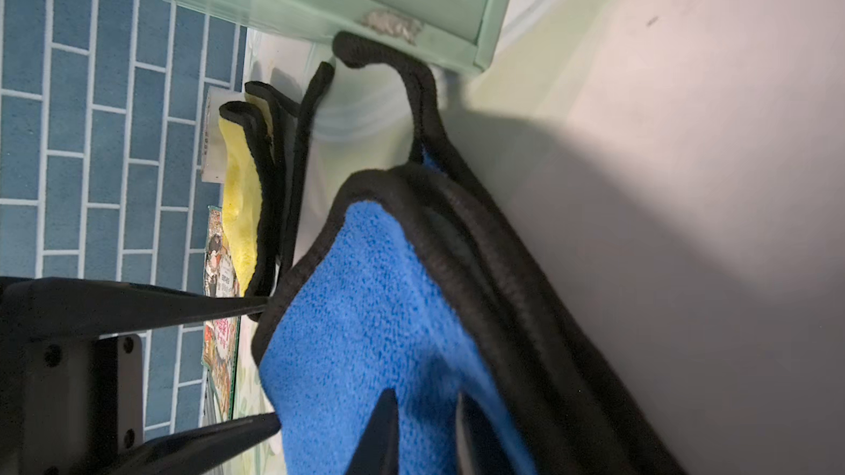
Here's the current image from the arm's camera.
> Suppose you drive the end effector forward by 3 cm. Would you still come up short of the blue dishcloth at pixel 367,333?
no
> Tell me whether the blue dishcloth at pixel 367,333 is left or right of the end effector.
The blue dishcloth at pixel 367,333? left.
